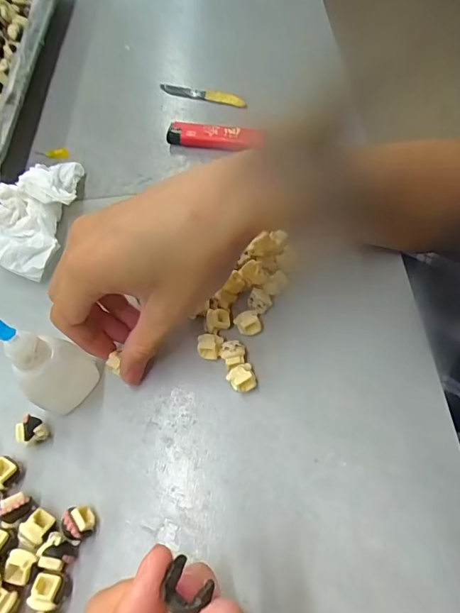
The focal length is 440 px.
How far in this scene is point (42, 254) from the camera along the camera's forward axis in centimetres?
29.5

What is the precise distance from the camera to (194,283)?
0.208 m

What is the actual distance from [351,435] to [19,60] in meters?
0.398

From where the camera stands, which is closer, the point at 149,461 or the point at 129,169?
the point at 149,461

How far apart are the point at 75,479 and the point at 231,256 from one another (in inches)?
5.79

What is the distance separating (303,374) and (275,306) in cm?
4.6

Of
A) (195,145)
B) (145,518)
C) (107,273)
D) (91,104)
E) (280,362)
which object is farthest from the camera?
(91,104)

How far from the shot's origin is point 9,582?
0.207 m

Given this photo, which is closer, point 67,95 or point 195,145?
point 195,145

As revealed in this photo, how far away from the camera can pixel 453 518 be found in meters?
0.211

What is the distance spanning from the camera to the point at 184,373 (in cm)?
26.0

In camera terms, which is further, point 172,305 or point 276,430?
point 276,430

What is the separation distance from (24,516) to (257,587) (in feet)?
0.396

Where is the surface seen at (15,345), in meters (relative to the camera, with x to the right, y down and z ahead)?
(-0.098, 0.018, 0.202)

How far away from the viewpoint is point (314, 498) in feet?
0.731

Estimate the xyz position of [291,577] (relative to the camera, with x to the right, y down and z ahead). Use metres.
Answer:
(0.029, 0.128, 0.208)

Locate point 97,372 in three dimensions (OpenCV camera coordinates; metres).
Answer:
(-0.079, 0.040, 0.262)

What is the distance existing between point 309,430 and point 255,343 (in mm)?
60

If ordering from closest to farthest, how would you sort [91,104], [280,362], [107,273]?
[107,273] < [280,362] < [91,104]

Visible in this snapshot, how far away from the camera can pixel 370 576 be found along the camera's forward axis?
0.205 metres

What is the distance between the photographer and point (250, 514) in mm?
221

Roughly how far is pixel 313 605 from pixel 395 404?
0.350 ft

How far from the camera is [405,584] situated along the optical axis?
0.202m
